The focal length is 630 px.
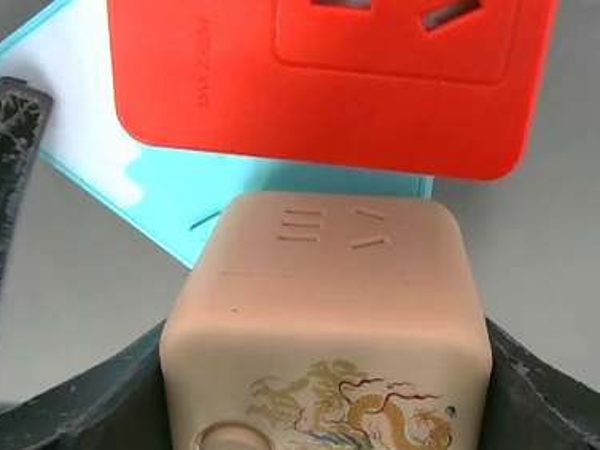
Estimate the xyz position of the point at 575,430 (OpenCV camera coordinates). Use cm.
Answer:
(3.4, 2.5, 7.4)

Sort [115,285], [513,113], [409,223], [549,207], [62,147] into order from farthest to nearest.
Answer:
1. [115,285]
2. [549,207]
3. [62,147]
4. [409,223]
5. [513,113]

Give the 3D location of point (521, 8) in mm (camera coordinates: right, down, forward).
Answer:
(34, -34, 95)

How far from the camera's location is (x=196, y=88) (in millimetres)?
109

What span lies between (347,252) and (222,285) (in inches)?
0.99

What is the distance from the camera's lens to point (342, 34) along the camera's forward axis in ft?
0.330

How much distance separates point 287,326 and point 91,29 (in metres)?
0.091

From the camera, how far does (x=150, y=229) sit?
0.550 ft

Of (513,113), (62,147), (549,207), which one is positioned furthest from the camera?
(549,207)

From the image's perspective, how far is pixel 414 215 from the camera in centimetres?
13.4

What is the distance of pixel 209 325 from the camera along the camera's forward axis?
0.333ft

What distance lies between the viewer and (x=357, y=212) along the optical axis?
13.4cm

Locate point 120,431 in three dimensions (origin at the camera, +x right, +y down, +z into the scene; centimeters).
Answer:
(-2.4, 2.8, 8.5)

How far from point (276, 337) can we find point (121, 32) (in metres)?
0.057

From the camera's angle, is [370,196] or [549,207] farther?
[549,207]

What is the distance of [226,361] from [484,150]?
0.056 meters

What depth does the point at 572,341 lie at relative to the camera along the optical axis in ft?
0.699

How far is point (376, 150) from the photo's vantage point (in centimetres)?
10.7

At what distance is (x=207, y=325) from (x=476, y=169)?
0.172 ft

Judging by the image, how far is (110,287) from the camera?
0.852 ft

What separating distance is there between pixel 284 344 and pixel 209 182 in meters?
0.067

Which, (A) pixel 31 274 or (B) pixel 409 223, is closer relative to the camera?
(B) pixel 409 223

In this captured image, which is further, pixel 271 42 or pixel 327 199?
pixel 327 199
